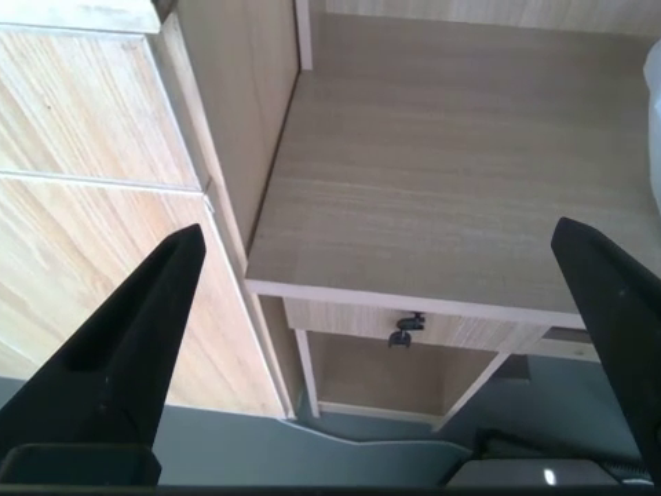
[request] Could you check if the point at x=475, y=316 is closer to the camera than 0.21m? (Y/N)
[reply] N
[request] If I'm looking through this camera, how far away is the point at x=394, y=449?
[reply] 0.988m
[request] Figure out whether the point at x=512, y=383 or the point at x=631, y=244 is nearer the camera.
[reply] the point at x=631, y=244
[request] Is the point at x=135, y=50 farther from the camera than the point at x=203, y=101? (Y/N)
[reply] N
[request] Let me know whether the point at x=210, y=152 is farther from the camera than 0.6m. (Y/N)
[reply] N
